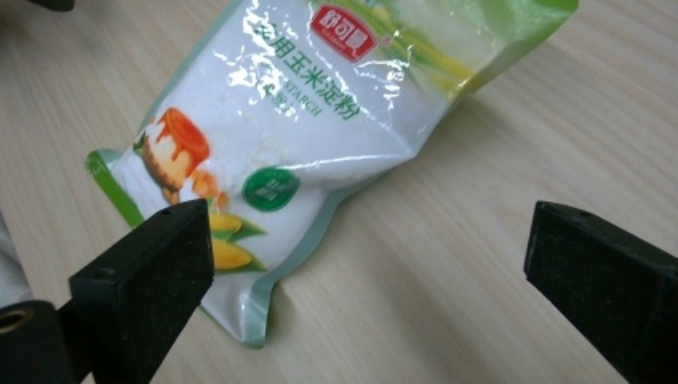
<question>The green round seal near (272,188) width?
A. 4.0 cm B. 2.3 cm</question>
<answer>B</answer>
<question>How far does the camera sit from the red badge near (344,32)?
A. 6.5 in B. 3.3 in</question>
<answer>A</answer>
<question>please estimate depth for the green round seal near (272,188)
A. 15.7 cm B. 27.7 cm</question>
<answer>A</answer>
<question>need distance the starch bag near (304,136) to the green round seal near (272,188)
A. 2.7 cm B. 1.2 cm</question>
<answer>A</answer>
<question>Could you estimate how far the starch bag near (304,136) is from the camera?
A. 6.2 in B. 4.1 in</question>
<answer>A</answer>
